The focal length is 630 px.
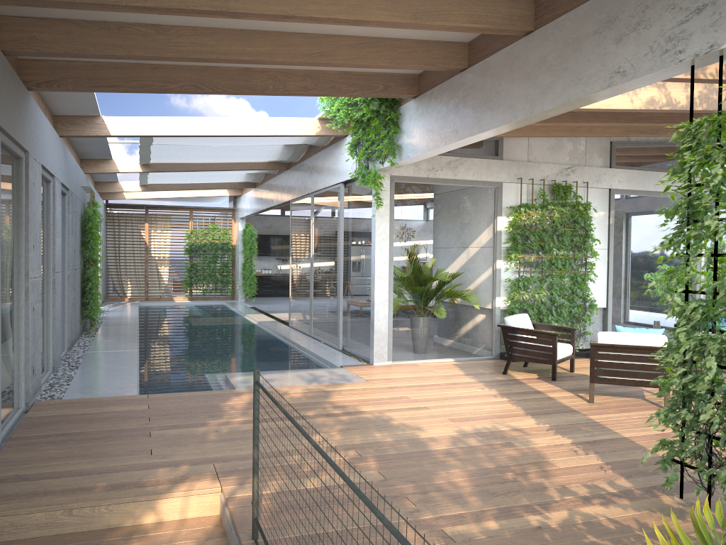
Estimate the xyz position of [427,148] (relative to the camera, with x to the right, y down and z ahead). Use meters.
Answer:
(0.73, -1.41, 7.15)

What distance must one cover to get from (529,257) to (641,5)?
18.3ft

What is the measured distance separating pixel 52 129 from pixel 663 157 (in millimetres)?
9216

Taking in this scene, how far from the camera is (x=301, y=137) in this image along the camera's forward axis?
10.6 meters

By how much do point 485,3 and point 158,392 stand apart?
5.35 meters

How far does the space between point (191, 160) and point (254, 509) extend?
33.1 ft

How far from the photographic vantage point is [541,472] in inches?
175

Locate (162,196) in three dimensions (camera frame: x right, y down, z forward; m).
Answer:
(-6.17, -2.34, 19.29)

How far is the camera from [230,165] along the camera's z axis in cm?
1345

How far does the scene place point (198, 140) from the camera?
33.3 feet

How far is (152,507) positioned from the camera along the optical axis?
394 cm

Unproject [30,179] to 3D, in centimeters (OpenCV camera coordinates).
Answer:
(-323, -90, 609)

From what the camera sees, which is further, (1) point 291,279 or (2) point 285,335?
(1) point 291,279

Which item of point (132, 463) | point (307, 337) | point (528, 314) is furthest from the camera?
point (307, 337)

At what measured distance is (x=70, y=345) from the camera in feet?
32.1

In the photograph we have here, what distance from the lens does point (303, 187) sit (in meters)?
12.5

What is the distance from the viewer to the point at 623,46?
14.0ft

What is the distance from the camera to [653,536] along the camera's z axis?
3.45 meters

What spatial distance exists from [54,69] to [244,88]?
1.84m

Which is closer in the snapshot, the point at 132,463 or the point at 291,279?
the point at 132,463

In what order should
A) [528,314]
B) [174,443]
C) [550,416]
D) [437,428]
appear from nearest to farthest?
1. [174,443]
2. [437,428]
3. [550,416]
4. [528,314]

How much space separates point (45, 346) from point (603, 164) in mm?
8482

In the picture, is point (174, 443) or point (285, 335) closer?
point (174, 443)
